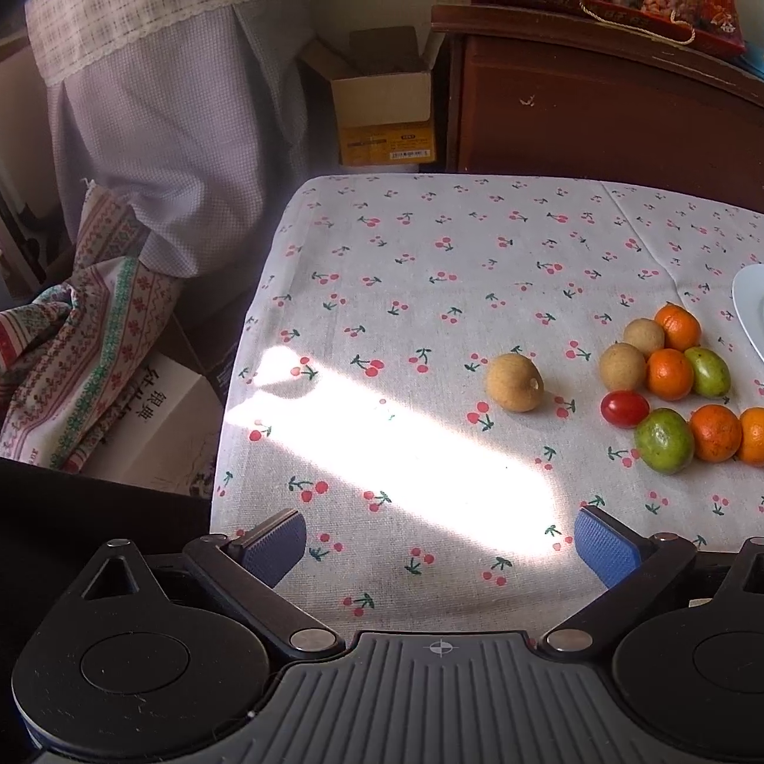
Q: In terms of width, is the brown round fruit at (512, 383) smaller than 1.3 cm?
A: no
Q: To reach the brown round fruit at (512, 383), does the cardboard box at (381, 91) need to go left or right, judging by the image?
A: right
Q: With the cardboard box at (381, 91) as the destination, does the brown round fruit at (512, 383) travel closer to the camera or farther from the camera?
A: farther
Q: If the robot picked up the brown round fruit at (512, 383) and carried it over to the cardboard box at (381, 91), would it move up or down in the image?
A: up
